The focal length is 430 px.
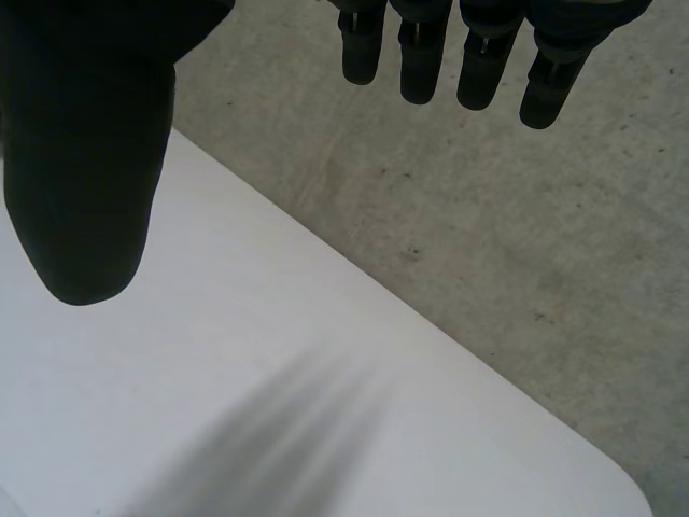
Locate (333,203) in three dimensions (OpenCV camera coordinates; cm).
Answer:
(-1.3, -8.7, 71.2)

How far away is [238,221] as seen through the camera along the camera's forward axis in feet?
2.023

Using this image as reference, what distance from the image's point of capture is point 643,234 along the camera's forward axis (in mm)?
544

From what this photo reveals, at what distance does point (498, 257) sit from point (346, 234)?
9.62 inches

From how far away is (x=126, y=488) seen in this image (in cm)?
25.3

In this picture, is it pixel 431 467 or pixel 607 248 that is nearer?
pixel 431 467

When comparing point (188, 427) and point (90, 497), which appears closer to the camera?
point (90, 497)

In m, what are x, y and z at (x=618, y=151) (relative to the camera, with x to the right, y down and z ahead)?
(0.355, -0.133, 0.538)

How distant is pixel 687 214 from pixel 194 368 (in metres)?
0.595

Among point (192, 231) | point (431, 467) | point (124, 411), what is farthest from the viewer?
point (192, 231)

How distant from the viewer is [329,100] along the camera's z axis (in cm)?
68.1

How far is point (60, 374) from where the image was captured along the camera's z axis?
29.1 centimetres

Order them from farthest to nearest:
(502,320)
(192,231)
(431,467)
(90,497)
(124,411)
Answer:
1. (502,320)
2. (192,231)
3. (431,467)
4. (124,411)
5. (90,497)

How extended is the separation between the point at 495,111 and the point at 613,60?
145 mm

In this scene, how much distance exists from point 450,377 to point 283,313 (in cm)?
23.8

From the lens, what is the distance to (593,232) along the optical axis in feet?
1.856

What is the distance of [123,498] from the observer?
0.817ft

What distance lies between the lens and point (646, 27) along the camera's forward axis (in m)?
0.502

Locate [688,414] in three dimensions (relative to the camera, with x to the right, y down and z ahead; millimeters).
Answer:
(464, 212, 561)

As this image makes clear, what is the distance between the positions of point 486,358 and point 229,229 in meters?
0.430

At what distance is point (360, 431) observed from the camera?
37.7 cm

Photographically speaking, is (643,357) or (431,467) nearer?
(431,467)

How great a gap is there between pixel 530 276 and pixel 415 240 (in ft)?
0.574
